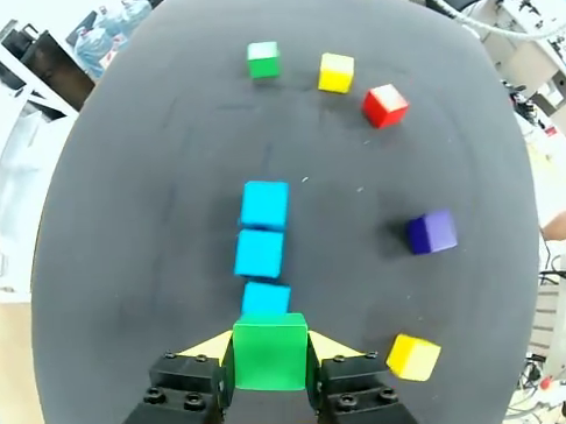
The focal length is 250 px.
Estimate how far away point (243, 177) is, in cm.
21.2
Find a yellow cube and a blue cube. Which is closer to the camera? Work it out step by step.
Yellow cube: at (412, 358), depth ≈ 15.1 cm
Blue cube: at (260, 247), depth ≈ 17.2 cm
Comparison: 15.1 < 17.2
Closer to the camera: yellow cube
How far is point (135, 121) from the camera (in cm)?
23.2
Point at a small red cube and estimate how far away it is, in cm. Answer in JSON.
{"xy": [383, 105], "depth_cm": 18.2}
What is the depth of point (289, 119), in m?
0.218
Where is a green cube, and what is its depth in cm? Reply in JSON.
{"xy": [262, 53], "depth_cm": 20.0}
